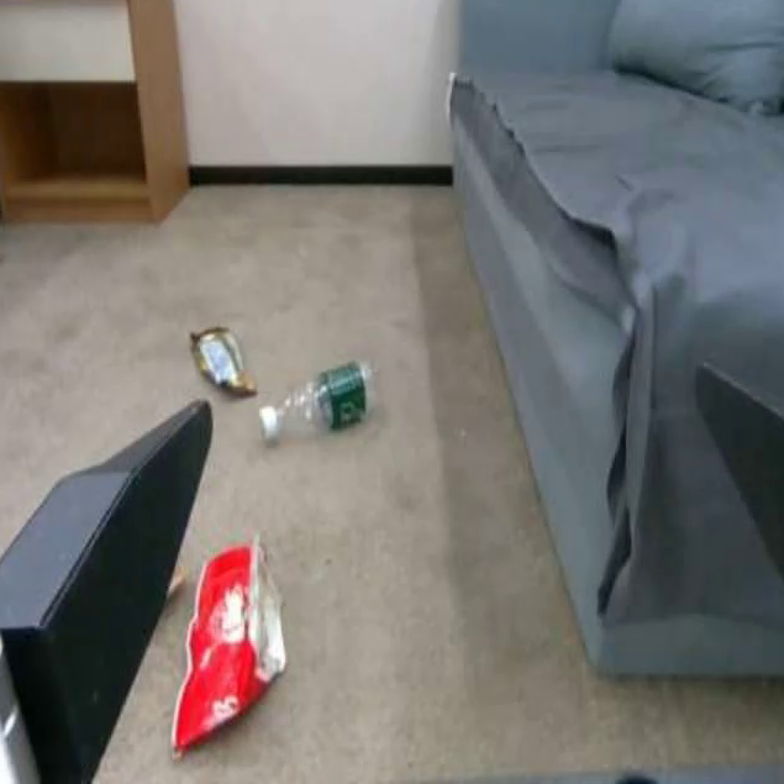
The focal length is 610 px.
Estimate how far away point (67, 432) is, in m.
0.860
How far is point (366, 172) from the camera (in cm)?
191.7
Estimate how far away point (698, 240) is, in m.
0.468
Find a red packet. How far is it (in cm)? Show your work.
Position in the image: (236, 656)
Opposite edges: (186, 642), (285, 658)
Size in pixels = √((285 − 186)² + (658 − 642)²) = 100 px
True size ≈ 9.3 cm
Distance from the camera = focal length × true size / size in pixels = 610 × 9.3 / 100 = 56.7 cm
